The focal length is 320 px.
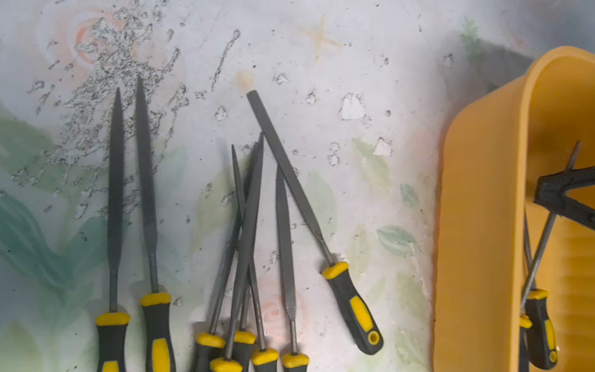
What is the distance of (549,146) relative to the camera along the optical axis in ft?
0.999

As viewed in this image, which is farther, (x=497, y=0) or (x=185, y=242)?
(x=497, y=0)

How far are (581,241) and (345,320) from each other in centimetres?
21.6

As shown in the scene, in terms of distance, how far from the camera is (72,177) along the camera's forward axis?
156 mm

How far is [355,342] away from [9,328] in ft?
0.662

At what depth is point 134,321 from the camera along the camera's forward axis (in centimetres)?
16.0

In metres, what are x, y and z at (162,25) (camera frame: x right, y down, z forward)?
(-0.078, -0.085, 0.187)

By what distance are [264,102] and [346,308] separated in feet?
0.438

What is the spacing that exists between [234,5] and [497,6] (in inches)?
9.01

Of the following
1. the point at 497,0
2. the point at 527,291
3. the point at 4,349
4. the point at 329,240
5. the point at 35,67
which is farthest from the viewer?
the point at 497,0

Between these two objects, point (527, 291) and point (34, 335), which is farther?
point (527, 291)

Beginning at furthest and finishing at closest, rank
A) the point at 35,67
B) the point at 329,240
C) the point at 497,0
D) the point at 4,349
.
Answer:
the point at 497,0
the point at 329,240
the point at 35,67
the point at 4,349

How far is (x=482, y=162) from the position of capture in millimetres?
216

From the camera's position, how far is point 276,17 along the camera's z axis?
8.64 inches

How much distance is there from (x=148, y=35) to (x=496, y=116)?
206mm

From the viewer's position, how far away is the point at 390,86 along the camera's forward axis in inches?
9.95

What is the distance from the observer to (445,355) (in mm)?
221

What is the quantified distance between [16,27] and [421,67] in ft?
0.848

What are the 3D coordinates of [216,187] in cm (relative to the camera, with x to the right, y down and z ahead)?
(-5.0, 0.2, 18.9)

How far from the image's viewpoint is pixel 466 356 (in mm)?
203

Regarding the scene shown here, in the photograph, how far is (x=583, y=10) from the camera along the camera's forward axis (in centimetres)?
36.0

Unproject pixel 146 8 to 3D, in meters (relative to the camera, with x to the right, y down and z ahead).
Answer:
(-0.087, -0.093, 0.184)

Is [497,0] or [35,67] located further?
[497,0]
